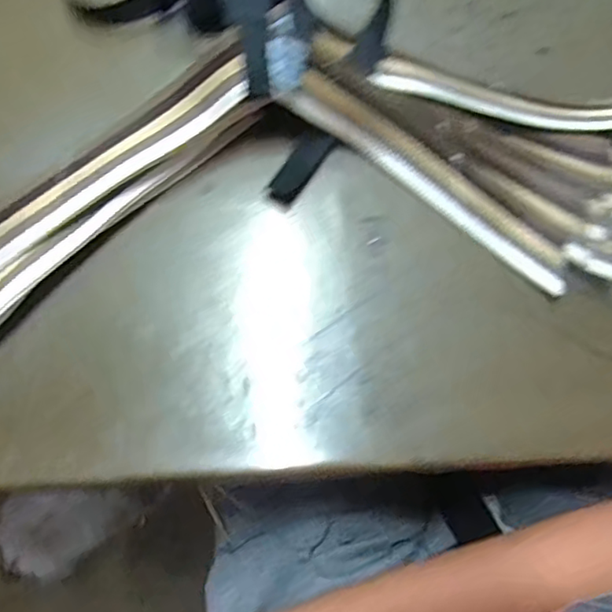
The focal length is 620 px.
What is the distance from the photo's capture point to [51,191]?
318 mm

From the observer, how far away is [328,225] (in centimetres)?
34.5

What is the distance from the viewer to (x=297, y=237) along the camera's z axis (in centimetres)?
34.4

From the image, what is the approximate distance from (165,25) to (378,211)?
0.564 feet

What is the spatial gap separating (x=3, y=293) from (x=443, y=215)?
9.45 inches

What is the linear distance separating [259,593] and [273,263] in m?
0.23

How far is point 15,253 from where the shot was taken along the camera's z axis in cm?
31.7

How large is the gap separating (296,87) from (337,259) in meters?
0.09

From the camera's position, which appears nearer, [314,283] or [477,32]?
[314,283]

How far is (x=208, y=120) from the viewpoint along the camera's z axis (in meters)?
0.33

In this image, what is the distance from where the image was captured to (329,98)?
334 mm

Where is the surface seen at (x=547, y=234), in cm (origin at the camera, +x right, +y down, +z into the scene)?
(13.1, -3.9, 34.1)

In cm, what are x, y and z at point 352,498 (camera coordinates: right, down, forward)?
(3.2, 13.6, 43.5)

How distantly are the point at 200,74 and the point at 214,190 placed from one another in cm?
6.1

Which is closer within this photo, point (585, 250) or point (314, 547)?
point (585, 250)

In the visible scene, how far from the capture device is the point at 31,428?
30.7 cm

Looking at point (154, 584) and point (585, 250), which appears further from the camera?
point (154, 584)

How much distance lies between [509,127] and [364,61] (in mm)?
89

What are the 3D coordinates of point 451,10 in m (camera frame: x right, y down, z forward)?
(0.090, -0.183, 0.387)

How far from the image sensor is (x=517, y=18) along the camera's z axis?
38.7cm

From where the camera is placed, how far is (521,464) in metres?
0.32

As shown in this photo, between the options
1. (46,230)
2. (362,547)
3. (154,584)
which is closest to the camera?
(46,230)

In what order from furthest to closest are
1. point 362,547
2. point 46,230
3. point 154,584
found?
1. point 154,584
2. point 362,547
3. point 46,230
